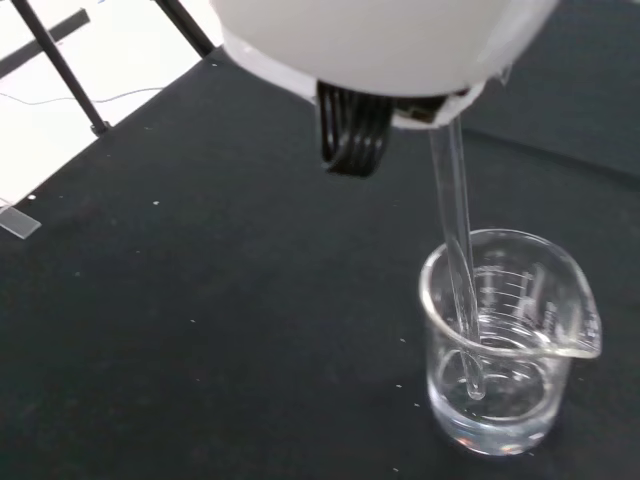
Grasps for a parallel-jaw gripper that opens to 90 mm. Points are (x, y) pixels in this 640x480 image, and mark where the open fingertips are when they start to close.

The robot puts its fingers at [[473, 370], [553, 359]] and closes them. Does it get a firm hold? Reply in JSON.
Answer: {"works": false, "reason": "too_narrow"}

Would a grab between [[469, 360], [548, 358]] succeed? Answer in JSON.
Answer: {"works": false, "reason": "too_narrow"}

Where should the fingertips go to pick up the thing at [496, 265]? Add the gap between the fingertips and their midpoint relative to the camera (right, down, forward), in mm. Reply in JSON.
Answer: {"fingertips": [[403, 308], [613, 341]], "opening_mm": 90, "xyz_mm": [81, 38, 275]}

